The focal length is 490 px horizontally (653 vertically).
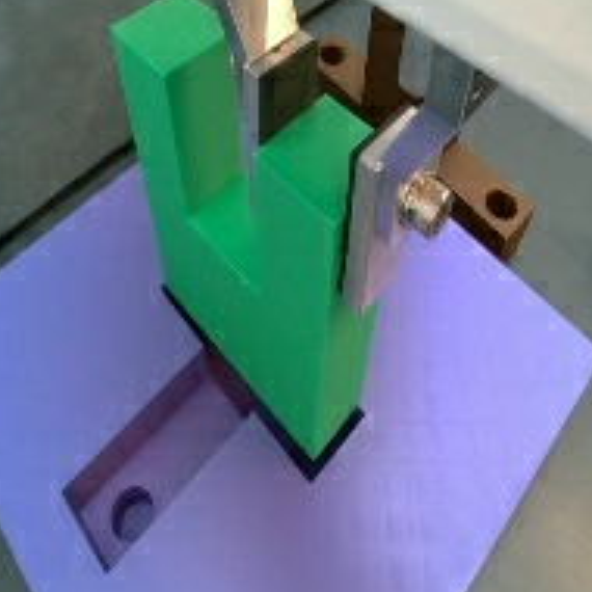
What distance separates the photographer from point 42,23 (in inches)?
12.67

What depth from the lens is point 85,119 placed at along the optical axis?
0.339 m

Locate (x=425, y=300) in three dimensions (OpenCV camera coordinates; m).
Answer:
(0.062, 0.002, 0.237)

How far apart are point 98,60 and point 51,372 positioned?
0.195m

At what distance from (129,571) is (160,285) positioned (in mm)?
102

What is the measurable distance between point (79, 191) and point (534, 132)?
0.336 m

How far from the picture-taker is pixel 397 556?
0.600ft

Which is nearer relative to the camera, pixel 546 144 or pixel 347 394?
pixel 347 394

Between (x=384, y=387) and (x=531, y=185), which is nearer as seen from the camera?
(x=384, y=387)

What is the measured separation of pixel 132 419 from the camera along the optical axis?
207 millimetres

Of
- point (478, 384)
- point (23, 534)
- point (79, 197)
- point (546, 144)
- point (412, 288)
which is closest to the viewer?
point (23, 534)

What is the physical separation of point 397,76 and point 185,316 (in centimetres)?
17.7

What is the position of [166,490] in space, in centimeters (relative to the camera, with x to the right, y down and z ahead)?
(-5.8, 6.6, 21.4)

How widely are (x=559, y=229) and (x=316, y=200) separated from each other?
0.267 m

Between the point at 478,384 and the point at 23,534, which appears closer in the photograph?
the point at 23,534

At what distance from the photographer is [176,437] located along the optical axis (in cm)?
22.5

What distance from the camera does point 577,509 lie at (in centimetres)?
24.6

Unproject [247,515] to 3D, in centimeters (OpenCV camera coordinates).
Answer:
(-1.9, 6.5, 18.9)

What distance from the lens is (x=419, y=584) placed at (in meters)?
0.179

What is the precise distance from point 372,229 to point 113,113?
0.284m

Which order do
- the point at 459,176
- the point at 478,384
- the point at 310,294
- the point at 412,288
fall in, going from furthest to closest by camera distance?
the point at 459,176 > the point at 412,288 > the point at 478,384 > the point at 310,294

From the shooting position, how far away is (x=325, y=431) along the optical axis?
0.636 feet

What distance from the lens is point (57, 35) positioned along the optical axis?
1.073ft
